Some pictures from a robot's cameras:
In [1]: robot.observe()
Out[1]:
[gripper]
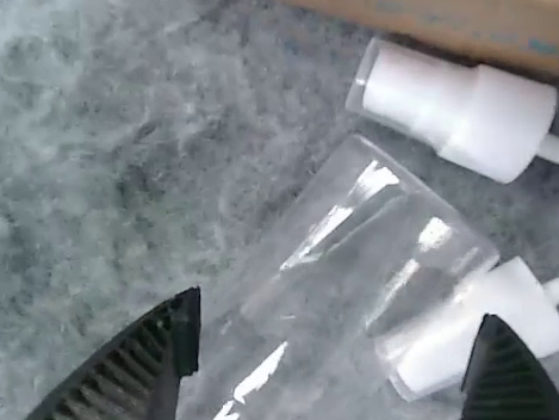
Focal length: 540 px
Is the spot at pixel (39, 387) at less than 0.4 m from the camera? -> yep
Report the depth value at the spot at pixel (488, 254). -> 0.140 m
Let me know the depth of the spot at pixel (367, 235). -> 0.146 m
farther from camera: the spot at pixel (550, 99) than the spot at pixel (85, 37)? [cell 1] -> nope
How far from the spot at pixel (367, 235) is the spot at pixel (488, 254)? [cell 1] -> 0.031 m
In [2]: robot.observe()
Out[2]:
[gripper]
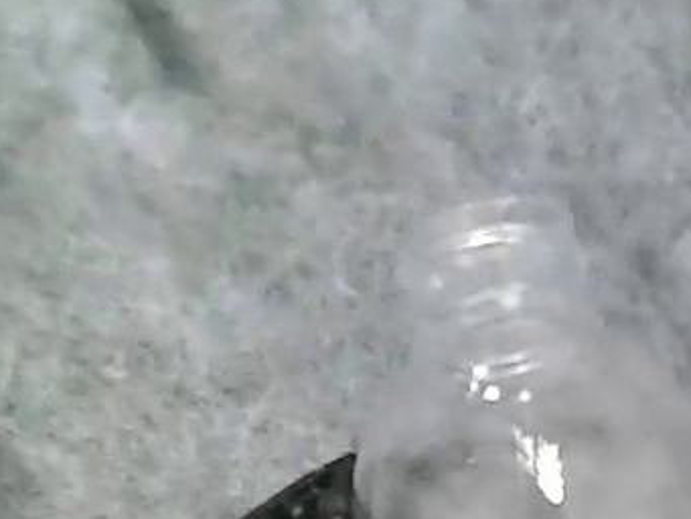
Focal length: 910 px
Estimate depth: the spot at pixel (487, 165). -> 0.111 m
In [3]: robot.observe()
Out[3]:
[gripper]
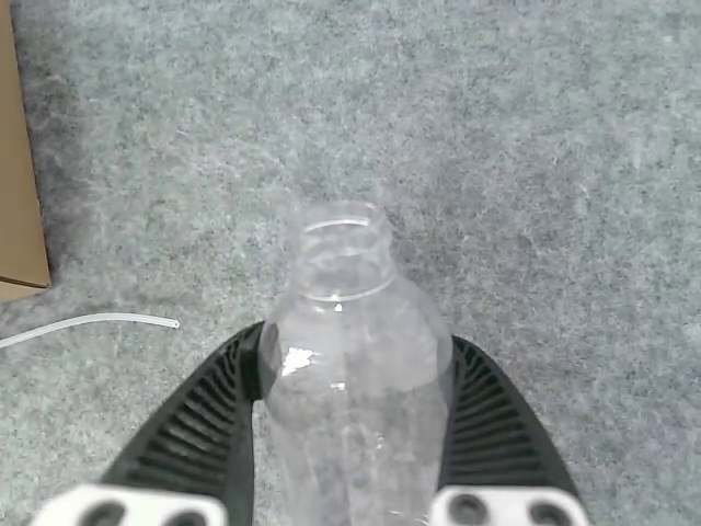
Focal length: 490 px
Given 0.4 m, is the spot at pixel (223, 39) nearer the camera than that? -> yep
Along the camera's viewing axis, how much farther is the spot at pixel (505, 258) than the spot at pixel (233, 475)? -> 0.126 m
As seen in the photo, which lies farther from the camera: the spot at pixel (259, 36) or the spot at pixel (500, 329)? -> the spot at pixel (259, 36)
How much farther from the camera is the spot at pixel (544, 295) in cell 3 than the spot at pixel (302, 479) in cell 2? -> 0.083 m
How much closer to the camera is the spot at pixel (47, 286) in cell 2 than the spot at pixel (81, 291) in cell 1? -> 0.036 m
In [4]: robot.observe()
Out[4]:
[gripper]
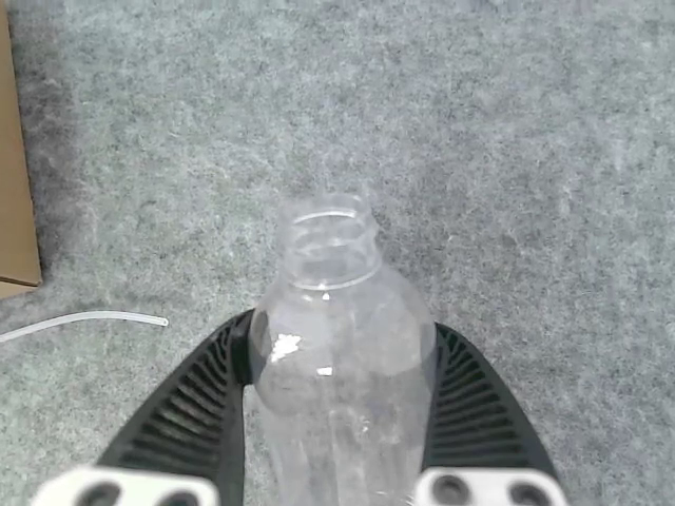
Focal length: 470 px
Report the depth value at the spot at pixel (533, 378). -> 0.198 m
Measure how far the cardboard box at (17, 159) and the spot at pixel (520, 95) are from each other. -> 0.238 m
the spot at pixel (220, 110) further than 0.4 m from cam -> nope
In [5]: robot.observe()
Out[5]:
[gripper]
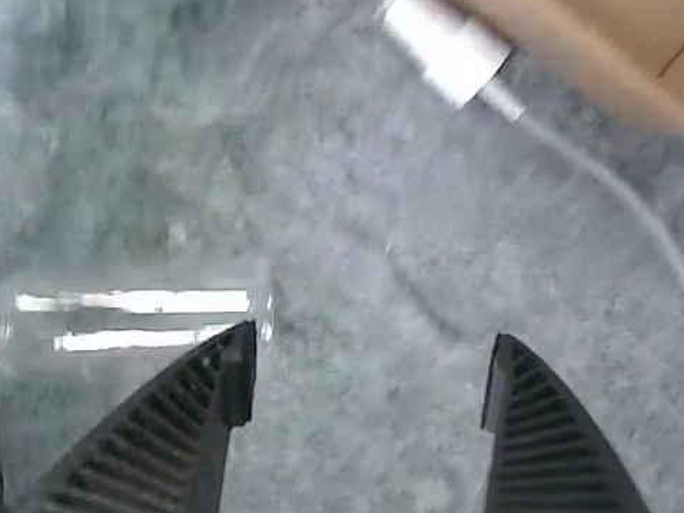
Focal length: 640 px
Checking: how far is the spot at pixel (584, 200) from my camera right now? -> 0.238 m
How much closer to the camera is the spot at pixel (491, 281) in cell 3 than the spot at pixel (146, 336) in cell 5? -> 0.039 m
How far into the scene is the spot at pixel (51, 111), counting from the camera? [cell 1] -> 0.156 m
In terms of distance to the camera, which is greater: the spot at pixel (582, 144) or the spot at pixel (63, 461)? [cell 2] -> the spot at pixel (63, 461)
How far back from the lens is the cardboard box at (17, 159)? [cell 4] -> 0.221 m
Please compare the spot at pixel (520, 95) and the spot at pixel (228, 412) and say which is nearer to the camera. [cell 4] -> the spot at pixel (228, 412)
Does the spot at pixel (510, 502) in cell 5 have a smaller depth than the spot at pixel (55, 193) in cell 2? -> yep
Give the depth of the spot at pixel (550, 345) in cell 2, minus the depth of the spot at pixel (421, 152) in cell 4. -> -0.108 m
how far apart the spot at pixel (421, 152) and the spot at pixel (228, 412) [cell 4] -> 0.158 m
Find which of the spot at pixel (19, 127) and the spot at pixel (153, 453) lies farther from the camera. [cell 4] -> the spot at pixel (19, 127)
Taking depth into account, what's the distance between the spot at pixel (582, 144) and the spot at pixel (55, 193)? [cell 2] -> 0.064 m
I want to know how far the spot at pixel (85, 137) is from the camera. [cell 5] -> 0.233 m
